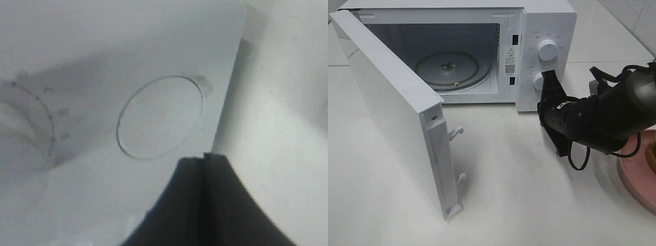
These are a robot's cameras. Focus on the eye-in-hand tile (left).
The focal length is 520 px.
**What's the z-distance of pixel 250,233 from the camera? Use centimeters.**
Maybe 8.3 cm.

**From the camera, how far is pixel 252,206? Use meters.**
About 0.093 m from the camera.

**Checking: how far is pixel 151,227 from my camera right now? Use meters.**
0.086 m, roughly.

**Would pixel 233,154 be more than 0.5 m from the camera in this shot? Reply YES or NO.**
NO

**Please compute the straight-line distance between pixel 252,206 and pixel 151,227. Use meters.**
I get 0.019 m.

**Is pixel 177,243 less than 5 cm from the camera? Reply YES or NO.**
NO

